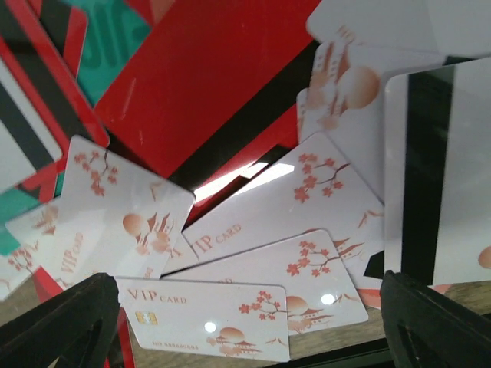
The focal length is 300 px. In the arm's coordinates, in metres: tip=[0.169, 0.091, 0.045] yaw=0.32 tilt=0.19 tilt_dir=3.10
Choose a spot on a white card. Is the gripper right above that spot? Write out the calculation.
White card: at (207, 318)
Where the gripper would land: (262, 240)
Gap right in the image ≈ -0.027 m
Gap up in the image ≈ -0.051 m
Image right, in the arm's axes = (cos(yaw), sin(yaw)) = (cos(0.32), sin(0.32)) = (0.949, 0.315)
Image up, in the arm's axes = (-sin(yaw), cos(yaw)) = (-0.315, 0.949)
Move = gap right × image right + gap up × image up = -0.027 × (0.949, 0.315) + (-0.051) × (-0.315, 0.949) = (-0.010, -0.057) m
Goal = tip + move = (0.169, 0.091) + (-0.010, -0.057) = (0.159, 0.034) m
Distance to move = √((-0.010)² + (-0.057)²) = 0.058 m
Lined up (within 0.02 m)? 0.058 ≥ 0.02, so no
